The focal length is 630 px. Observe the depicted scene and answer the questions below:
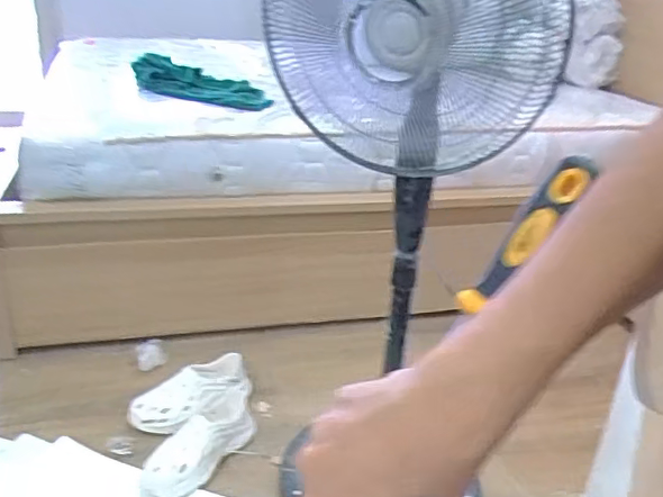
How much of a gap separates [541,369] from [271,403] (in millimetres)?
1177

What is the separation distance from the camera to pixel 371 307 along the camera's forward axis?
173.1 cm

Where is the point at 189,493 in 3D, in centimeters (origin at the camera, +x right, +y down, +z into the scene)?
(-26.1, 44.8, 115.2)

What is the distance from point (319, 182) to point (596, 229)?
129.5 centimetres

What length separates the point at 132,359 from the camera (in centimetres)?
152.6

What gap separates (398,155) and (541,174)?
96.3cm

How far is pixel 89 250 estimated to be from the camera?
1457 mm

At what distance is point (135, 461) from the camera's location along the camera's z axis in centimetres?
124.3

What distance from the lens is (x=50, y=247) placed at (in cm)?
142.2

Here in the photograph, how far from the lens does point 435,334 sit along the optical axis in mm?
1761

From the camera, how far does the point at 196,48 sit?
253.0cm

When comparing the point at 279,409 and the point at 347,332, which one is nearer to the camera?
the point at 279,409

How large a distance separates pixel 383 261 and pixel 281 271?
27.5 centimetres

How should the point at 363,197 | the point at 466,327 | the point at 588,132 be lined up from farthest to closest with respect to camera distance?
the point at 588,132, the point at 363,197, the point at 466,327

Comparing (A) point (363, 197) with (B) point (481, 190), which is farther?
(B) point (481, 190)

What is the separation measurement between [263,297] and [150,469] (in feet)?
1.94

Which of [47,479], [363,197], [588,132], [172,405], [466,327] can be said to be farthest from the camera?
[588,132]

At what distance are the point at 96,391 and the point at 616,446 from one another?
107.5cm

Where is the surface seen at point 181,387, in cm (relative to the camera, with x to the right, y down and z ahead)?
(-32.1, 29.7, 134.4)

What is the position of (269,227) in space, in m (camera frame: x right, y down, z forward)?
(-0.155, -0.052, 1.564)

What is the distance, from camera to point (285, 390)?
1.48 meters

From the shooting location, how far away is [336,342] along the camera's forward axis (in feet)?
5.43

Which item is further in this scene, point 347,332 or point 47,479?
point 347,332
